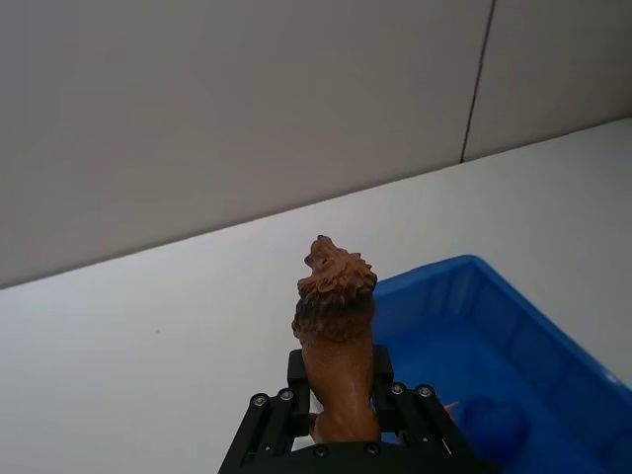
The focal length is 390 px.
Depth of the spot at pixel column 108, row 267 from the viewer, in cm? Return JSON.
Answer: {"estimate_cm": 43.8}
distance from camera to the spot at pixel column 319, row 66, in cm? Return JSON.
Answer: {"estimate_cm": 44.6}
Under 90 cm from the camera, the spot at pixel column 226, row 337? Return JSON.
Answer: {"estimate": true}
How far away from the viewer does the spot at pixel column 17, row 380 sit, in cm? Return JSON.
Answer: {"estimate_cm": 32.8}
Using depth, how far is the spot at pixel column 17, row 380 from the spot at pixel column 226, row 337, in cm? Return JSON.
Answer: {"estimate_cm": 17.6}
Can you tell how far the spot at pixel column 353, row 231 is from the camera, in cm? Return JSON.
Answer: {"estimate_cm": 48.2}
